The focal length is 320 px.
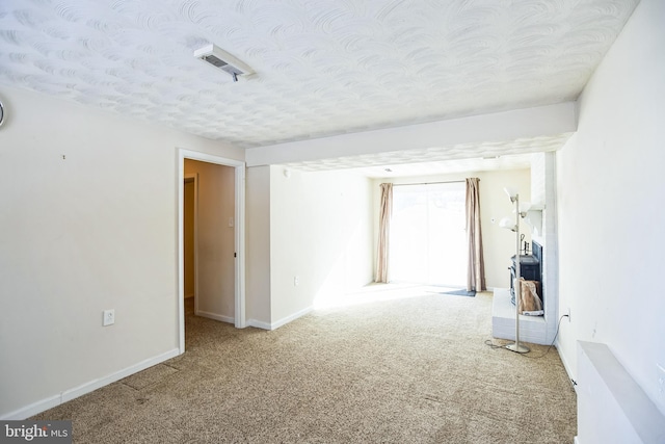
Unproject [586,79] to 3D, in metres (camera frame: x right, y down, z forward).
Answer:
(1.68, -0.94, 2.15)

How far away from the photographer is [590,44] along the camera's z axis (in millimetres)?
1692

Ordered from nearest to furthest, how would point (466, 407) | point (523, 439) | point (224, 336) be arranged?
point (523, 439)
point (466, 407)
point (224, 336)

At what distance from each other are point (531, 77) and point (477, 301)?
13.4 feet

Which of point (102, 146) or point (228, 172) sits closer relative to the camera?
point (102, 146)

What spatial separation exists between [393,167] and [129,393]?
4.74 m

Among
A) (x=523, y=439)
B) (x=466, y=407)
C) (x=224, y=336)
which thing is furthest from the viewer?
(x=224, y=336)

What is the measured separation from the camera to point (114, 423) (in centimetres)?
219

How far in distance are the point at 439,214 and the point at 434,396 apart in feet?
15.0

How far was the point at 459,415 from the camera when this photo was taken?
225cm

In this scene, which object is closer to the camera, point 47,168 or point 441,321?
point 47,168

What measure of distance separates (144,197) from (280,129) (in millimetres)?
1433

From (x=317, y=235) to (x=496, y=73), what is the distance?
3.45 m

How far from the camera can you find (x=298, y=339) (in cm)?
372

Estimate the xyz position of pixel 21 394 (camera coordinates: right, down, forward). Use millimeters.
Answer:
(-2129, 1180, 2223)

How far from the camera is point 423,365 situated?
3.03 m

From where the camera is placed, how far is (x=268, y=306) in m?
4.08

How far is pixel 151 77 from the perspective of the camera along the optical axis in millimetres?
2107

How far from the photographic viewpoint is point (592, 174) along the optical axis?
207 cm

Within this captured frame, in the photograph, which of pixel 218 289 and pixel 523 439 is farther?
pixel 218 289

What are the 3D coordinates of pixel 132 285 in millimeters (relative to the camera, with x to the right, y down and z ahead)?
(-1795, 569, 2916)

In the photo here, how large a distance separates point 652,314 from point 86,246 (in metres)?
3.49

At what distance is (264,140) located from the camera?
3803 millimetres
